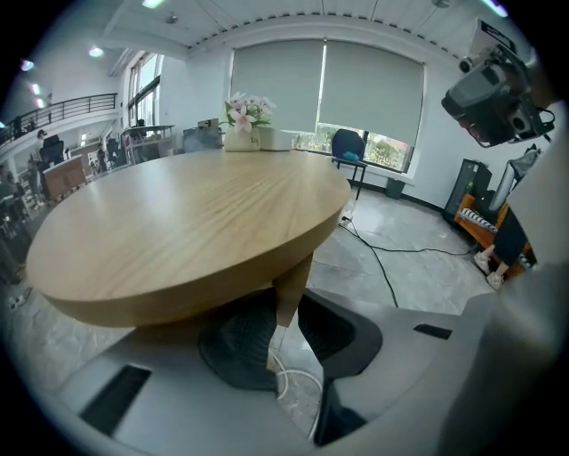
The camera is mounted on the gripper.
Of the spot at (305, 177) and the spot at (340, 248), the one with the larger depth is the spot at (340, 248).
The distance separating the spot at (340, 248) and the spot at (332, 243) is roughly 2.2 inches.
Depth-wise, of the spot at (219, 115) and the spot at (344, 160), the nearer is the spot at (344, 160).
